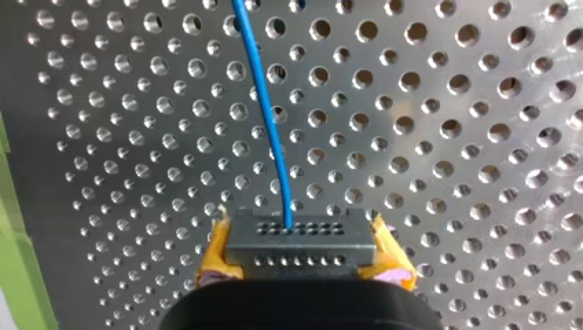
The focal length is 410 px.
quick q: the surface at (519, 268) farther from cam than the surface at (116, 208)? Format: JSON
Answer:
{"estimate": false}
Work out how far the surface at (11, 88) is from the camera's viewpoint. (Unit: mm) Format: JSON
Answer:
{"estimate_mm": 232}
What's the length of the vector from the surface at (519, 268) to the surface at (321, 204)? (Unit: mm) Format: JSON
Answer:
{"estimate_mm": 104}
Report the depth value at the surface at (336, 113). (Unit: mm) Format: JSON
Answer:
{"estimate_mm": 195}
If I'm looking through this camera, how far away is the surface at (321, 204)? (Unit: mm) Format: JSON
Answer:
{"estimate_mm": 219}
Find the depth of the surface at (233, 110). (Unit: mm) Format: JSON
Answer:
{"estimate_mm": 207}
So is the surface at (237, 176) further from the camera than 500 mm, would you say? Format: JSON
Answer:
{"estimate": false}
